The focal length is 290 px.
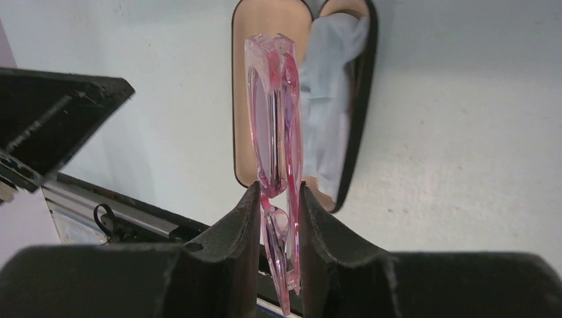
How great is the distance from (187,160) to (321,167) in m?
0.17

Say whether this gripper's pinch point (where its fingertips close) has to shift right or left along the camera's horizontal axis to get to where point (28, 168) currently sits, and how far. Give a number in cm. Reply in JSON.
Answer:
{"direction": "left", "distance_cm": 13.4}

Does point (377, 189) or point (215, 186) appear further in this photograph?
point (215, 186)

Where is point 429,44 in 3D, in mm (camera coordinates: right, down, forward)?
(98, -77, 190)

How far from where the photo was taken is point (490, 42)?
175 millimetres

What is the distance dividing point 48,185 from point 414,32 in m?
0.68

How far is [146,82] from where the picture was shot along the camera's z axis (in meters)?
0.33

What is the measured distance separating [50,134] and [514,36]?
10.91 inches

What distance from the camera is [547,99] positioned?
6.74 inches

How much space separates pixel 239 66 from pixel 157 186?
0.731 ft

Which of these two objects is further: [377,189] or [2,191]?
[377,189]

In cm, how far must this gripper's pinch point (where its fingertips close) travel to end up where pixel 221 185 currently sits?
19.4

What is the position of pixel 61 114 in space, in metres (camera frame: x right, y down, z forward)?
(-0.130, -0.026, 0.166)

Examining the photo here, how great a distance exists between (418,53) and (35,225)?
29.51 inches

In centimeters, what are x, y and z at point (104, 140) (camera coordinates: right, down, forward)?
(-26.0, -2.7, 41.2)

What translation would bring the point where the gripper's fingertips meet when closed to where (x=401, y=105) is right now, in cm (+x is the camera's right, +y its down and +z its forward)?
(8.9, -5.7, 6.2)

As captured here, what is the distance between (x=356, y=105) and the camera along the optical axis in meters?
0.20

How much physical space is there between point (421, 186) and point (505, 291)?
0.696 feet

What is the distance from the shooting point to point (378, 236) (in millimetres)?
258

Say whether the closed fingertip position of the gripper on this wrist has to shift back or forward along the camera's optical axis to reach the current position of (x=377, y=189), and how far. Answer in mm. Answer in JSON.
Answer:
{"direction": "forward", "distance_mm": 93}

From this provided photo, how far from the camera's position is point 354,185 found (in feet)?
0.83

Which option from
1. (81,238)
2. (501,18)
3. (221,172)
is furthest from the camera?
(81,238)

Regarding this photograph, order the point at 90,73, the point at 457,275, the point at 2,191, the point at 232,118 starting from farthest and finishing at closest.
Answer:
the point at 90,73 → the point at 232,118 → the point at 2,191 → the point at 457,275

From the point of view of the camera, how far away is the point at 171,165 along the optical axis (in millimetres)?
361

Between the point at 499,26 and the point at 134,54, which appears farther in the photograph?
the point at 134,54

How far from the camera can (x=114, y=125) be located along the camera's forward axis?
388 mm

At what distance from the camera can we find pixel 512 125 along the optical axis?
18.3cm
